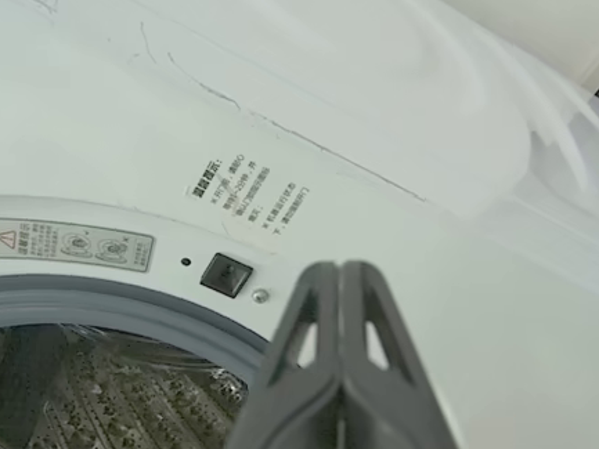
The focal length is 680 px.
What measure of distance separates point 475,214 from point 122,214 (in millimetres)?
176

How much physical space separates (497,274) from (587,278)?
5.1 cm

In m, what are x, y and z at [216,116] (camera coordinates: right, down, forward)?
(-0.035, -0.046, 0.295)

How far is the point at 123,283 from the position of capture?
37.5 centimetres

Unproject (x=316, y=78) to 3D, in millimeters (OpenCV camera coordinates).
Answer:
(9, -79, 368)

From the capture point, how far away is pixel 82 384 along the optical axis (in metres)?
0.817

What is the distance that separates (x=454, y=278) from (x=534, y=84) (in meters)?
0.410

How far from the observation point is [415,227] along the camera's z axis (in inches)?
12.78

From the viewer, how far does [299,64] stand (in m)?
0.368

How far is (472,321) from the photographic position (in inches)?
14.03

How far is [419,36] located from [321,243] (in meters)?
0.313

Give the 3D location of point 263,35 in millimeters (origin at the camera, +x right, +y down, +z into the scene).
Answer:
(-19, -103, 374)

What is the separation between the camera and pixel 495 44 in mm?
740

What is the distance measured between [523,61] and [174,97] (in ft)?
1.837

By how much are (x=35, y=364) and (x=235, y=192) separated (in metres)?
0.566

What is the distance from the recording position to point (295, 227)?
325 mm

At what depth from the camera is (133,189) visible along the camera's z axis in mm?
316

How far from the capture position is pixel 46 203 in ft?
1.130
